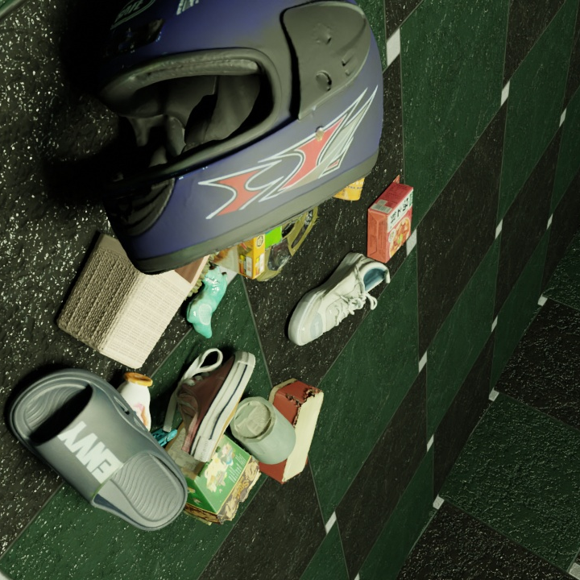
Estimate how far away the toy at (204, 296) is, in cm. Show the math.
Edges: (217, 265), (196, 331)
Actual size ~ 9.2 cm
Size in the image = sqrt((217 - 196)**2 + (331 - 265)**2) = 69 px
Focal length ~ 740 px
Distance = focal length * actual size / size in the image = 740 * 9.2 / 69 = 98.7 cm
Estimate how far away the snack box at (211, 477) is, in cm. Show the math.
Edges: (165, 447), (245, 500)
Actual size ~ 13.7 cm
Size in the image = sqrt((245 - 165)**2 + (500 - 447)**2) = 96 px
Distance = focal length * actual size / size in the image = 740 * 13.7 / 96 = 105.6 cm
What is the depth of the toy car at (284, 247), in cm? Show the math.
Edges: (316, 207), (259, 281)
Actual size ~ 13.8 cm
Size in the image = sqrt((316 - 259)**2 + (281 - 207)**2) = 93 px
Distance = focal length * actual size / size in the image = 740 * 13.8 / 93 = 109.8 cm
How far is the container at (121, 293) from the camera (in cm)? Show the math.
Edges: (192, 263), (140, 367)
Actual size ~ 12.5 cm
Size in the image = sqrt((192 - 140)**2 + (367 - 263)**2) = 116 px
Distance = focal length * actual size / size in the image = 740 * 12.5 / 116 = 79.7 cm
